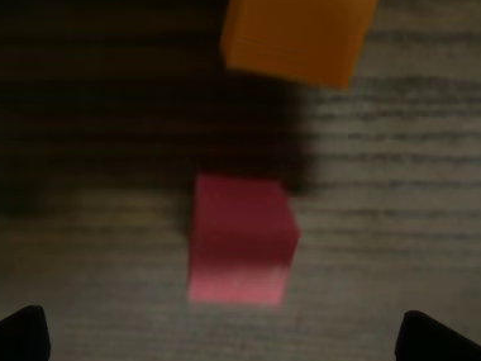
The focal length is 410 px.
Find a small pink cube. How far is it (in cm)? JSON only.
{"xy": [243, 240], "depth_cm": 9.9}
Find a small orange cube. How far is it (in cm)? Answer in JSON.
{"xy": [303, 12], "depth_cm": 7.8}
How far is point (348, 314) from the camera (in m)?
0.153
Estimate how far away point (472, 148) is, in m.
0.125
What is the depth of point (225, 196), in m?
0.113
